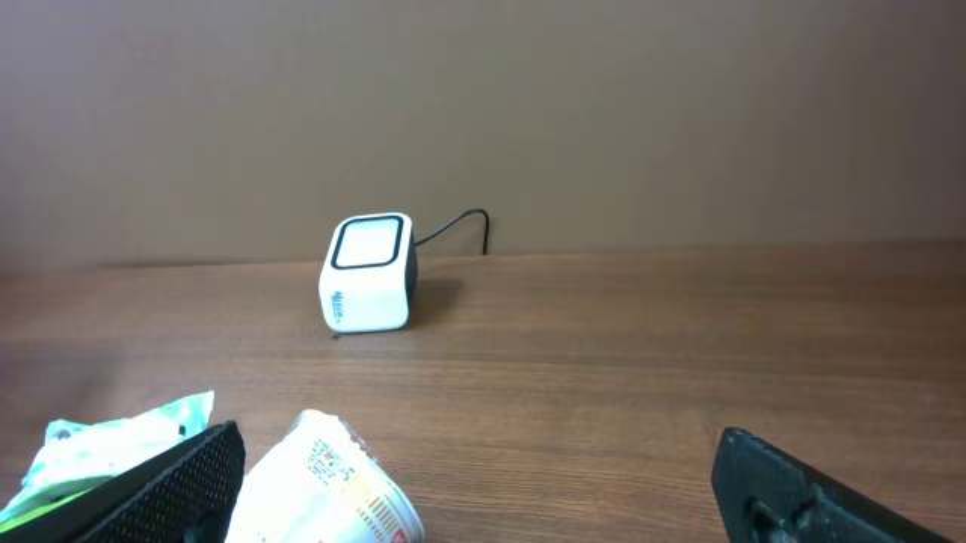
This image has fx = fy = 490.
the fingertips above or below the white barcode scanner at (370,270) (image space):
below
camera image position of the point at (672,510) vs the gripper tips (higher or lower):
lower
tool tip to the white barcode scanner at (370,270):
16 inches
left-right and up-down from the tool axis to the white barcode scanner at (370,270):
left by 4 inches; down by 5 inches
